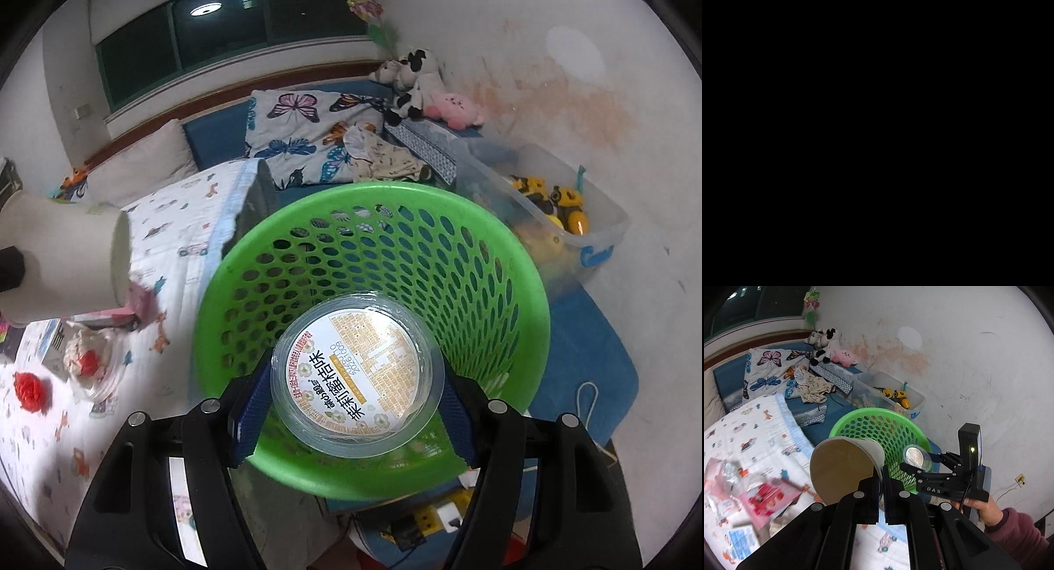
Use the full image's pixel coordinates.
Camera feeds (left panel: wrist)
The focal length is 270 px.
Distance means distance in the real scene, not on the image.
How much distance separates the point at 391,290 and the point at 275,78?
4.564 ft

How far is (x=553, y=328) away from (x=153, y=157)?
59.46 inches

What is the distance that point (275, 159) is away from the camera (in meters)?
0.972

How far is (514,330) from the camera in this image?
0.549 feet

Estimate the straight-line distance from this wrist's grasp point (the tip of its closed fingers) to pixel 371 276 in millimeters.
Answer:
223

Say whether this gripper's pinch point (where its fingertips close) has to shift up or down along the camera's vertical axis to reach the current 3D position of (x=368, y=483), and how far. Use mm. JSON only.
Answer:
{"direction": "down", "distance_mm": 65}

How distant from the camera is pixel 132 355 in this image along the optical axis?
0.653 ft

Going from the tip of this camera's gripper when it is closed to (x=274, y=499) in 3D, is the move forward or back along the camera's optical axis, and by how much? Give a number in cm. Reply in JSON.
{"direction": "forward", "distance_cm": 3.4}

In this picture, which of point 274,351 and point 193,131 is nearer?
point 274,351

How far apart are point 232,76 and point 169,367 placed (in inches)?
75.69

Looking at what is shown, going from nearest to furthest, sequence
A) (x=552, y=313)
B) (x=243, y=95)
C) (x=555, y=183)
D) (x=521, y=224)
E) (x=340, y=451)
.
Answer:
(x=340, y=451) < (x=521, y=224) < (x=552, y=313) < (x=555, y=183) < (x=243, y=95)

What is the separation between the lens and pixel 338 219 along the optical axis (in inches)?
11.13

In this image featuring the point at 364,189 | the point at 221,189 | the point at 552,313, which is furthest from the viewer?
the point at 552,313

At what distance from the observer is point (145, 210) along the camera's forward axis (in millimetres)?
406

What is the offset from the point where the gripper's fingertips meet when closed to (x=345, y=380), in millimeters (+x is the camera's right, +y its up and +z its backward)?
(-4, -4, 23)

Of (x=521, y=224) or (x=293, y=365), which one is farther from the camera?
(x=521, y=224)

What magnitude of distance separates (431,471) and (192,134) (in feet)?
4.496

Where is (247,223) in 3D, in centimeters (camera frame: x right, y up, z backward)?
(-14.9, 8.5, -35.8)

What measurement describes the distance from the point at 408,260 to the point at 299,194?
74.5 centimetres

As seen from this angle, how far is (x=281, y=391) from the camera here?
0.324 ft

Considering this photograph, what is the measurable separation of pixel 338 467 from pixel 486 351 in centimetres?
16.9

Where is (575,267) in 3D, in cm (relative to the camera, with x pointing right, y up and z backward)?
(46.7, 3.2, -42.6)

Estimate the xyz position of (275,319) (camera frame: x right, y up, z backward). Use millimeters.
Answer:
(-85, -40, -291)

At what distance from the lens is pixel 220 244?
11.58 inches

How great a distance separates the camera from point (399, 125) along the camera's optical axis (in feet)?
3.297

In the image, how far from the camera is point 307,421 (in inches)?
3.62

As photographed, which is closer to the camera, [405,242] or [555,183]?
[405,242]
